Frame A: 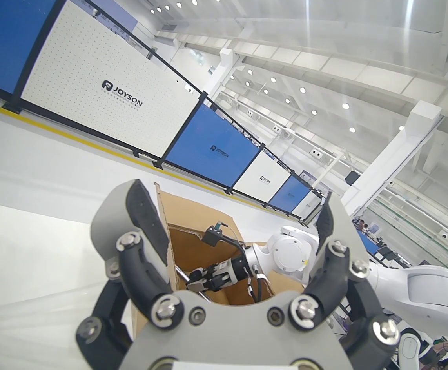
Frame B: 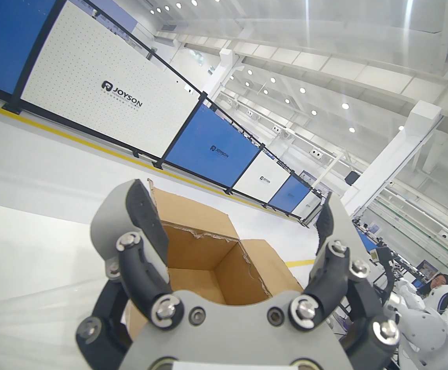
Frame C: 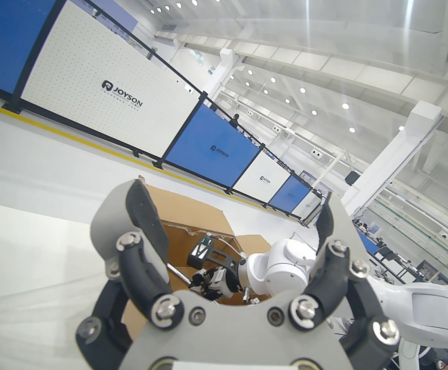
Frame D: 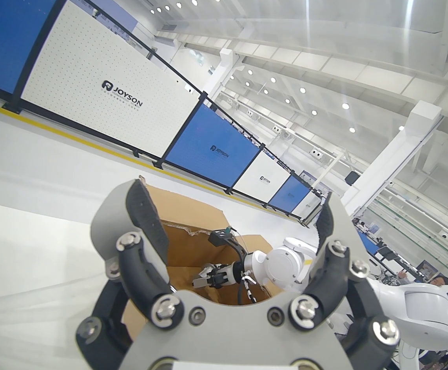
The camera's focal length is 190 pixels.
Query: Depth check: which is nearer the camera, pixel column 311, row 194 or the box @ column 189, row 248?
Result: the box @ column 189, row 248
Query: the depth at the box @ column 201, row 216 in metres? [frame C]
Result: I'd estimate 0.6 meters.
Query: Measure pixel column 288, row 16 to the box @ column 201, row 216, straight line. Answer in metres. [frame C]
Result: Straight line: 11.2 meters.
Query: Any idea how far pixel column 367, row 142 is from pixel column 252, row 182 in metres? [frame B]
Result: Looks like 7.7 meters.
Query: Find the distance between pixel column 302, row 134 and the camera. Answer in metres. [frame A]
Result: 9.6 meters or so.
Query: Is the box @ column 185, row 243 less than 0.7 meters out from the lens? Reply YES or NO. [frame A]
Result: YES.
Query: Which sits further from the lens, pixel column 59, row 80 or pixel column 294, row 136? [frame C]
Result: Pixel column 294, row 136 sits farther back.
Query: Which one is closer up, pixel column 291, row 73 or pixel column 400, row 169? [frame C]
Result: Should be pixel column 400, row 169.
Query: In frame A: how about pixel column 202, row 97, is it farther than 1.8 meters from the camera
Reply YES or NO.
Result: YES.
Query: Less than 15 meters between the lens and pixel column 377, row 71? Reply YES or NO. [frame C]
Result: YES.
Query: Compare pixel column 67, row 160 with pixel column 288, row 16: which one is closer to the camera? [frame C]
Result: Pixel column 67, row 160 is nearer.
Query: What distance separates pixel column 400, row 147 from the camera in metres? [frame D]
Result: It's 5.8 meters away.
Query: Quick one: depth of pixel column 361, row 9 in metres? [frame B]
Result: About 6.0 meters.
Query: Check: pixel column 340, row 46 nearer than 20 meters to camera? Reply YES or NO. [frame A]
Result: YES.
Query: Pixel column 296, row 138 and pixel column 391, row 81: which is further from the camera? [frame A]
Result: Pixel column 296, row 138, by depth.
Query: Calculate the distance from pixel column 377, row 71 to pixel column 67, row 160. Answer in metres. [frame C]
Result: The distance is about 9.6 meters.
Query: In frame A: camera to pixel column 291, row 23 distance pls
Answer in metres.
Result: Pixel column 291, row 23 sits about 8.1 meters away.
